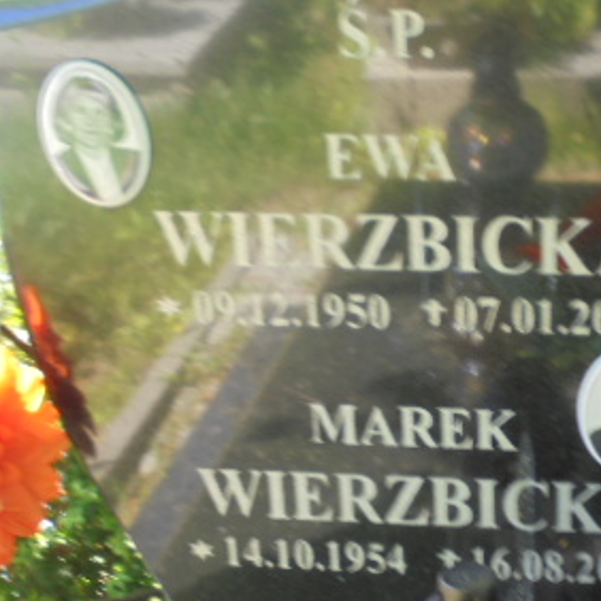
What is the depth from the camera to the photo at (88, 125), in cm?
114.1
